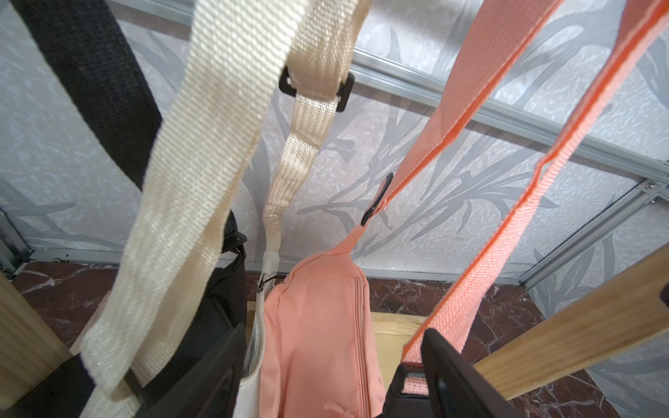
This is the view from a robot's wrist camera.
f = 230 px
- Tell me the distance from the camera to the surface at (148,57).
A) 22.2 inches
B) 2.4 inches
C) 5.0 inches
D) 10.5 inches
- D
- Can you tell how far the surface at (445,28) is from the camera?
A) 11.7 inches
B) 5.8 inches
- A
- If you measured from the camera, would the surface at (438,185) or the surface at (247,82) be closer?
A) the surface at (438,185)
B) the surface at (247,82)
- B
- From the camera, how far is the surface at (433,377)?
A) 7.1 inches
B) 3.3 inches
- B
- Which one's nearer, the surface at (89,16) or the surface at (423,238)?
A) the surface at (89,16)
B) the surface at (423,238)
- A
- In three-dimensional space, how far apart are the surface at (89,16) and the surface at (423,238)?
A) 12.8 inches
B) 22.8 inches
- B
